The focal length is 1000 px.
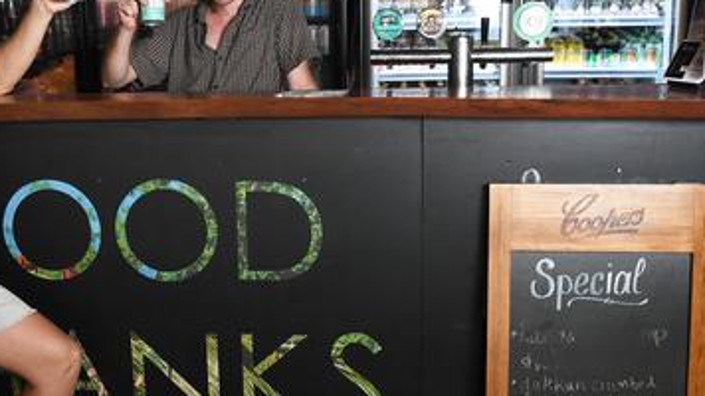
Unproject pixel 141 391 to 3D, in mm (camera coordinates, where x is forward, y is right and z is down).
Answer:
(2577, -552, 505)

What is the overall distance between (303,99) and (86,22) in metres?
3.36

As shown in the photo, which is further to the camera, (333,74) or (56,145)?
(333,74)

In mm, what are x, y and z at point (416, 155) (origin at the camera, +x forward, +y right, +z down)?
(2417, 154, -102)

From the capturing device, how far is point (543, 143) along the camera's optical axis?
7.82 ft

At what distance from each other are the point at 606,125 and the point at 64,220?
136cm

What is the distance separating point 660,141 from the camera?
2366 mm

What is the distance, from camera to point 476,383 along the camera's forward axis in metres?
2.50

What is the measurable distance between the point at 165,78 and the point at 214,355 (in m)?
1.28

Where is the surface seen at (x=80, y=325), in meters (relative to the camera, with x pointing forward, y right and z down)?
(2.56, -0.71, 0.33)

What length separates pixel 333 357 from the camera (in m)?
2.51

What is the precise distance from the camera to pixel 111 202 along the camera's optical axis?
8.20 feet

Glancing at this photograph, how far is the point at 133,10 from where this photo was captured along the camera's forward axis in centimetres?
281

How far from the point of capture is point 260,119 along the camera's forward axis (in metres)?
2.42

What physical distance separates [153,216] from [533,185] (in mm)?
935

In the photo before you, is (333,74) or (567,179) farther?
(333,74)

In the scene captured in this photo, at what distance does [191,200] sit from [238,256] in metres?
0.18

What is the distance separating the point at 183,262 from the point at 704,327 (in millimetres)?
1255

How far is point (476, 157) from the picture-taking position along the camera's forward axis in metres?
2.41

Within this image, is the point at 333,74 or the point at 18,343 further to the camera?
the point at 333,74

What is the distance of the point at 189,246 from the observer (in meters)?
2.50
